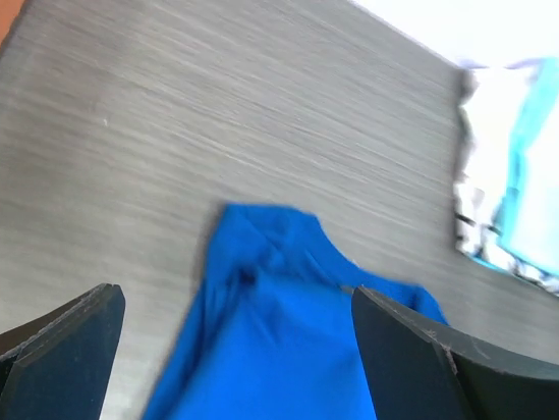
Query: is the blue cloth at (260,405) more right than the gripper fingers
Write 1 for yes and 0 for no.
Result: 1
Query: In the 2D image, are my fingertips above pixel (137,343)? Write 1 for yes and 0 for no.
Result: 1.
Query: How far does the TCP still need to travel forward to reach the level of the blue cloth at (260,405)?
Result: 20 mm more.
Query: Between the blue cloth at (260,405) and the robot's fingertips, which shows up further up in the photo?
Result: In the photo, the robot's fingertips appear further up.
